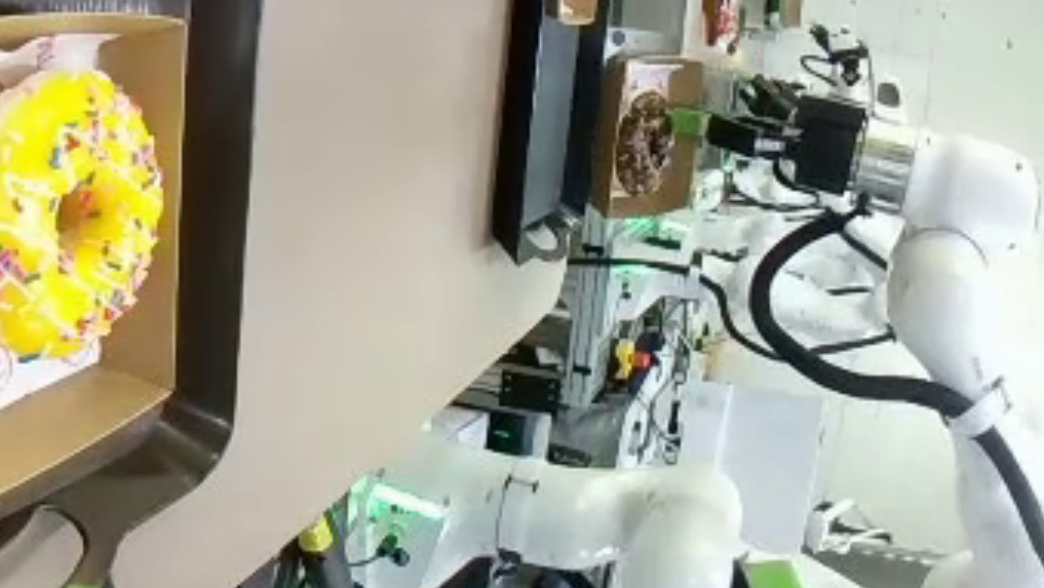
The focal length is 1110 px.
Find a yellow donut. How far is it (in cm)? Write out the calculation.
Location: (53, 204)
Edges: (50, 75), (50, 355)
Size in the image = 355 - 75 = 280 px
Physical size ≈ 8.8 cm
Depth = focal length × physical size / size in the image = 1110 × 8.8 / 280 = 34.9 cm
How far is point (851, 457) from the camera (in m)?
4.056
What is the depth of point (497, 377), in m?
2.808
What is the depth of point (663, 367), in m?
2.998
